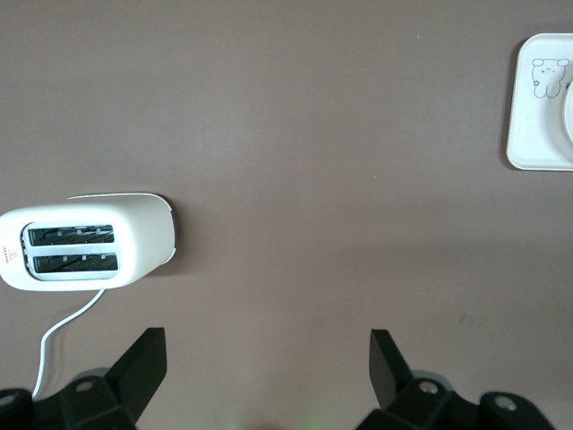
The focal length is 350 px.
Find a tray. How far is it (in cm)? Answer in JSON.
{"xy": [540, 138], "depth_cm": 59.7}
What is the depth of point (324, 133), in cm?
61.4
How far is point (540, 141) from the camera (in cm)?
59.8
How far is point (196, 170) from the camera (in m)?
0.633
